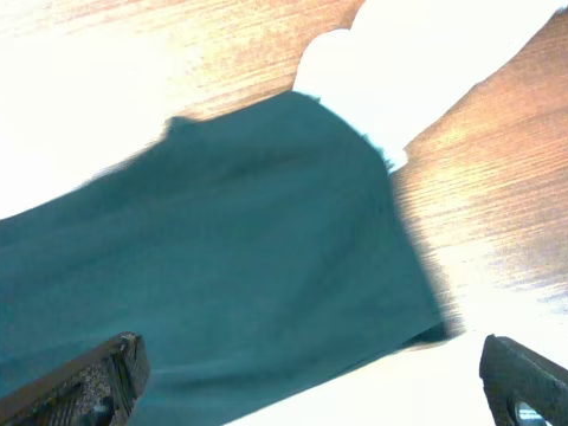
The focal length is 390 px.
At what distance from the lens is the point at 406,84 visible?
0.337m

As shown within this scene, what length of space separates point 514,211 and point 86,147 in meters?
0.388

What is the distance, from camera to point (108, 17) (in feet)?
1.259

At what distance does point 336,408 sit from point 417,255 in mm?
144

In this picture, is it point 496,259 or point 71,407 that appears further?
point 496,259

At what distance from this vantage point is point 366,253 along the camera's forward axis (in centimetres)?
32.4

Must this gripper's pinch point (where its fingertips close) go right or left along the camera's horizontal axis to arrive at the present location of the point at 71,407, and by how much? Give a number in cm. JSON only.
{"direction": "left", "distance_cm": 4.5}

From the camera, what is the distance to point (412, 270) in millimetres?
317

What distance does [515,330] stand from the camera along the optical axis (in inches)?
11.80

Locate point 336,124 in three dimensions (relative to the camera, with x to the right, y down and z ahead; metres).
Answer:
(0.048, -0.079, 0.341)

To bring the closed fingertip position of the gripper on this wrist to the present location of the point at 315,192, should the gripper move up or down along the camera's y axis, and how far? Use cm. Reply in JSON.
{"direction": "up", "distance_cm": 5.3}

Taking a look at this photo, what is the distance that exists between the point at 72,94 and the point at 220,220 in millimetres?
192

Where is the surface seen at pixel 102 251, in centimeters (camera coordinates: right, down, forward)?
(-16.0, 3.4, 35.4)

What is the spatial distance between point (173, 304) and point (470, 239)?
0.856ft

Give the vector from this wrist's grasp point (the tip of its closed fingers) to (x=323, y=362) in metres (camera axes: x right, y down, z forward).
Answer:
(0.026, 0.090, 0.224)

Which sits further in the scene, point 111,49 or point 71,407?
point 111,49

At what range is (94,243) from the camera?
1.167 feet

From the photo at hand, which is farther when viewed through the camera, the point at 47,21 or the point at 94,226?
the point at 47,21

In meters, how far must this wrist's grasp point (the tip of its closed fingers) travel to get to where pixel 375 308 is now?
0.238

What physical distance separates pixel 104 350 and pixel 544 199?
1.135 ft

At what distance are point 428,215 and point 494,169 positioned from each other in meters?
0.070

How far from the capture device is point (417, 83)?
33.5 centimetres

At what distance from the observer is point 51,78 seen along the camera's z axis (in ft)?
1.261

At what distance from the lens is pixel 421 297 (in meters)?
0.313

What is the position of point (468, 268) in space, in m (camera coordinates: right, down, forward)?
(0.155, 0.046, 0.311)

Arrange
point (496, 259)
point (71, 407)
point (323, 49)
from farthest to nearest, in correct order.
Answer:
point (323, 49), point (496, 259), point (71, 407)

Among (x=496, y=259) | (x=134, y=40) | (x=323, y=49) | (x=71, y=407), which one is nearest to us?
(x=71, y=407)
